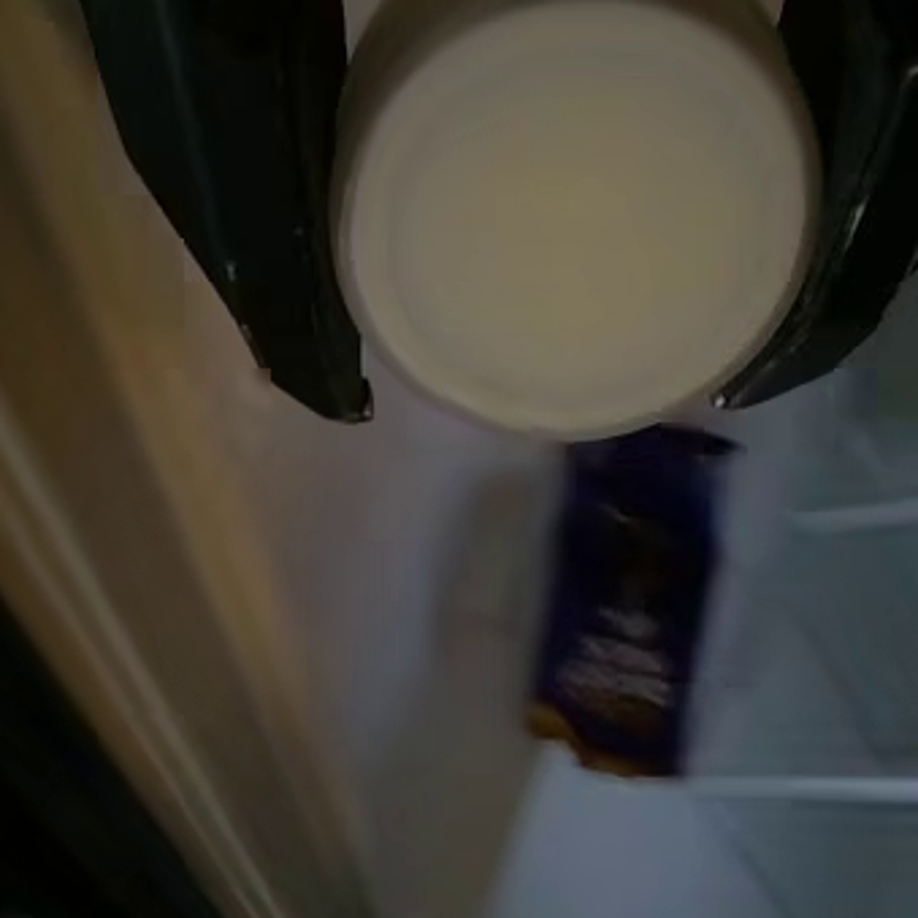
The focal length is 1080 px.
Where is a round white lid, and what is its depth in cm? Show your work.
Position in the image: (572, 215)
Edge pixels: (339, 217), (811, 217)
Size in pixels = 811 - 339 = 472 px
Actual size: about 3.4 cm
Distance = focal length * actual size / size in pixels = 1080 * 3.4 / 472 = 7.8 cm
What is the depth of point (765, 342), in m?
0.085
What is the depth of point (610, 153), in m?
0.074
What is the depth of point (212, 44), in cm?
6.6
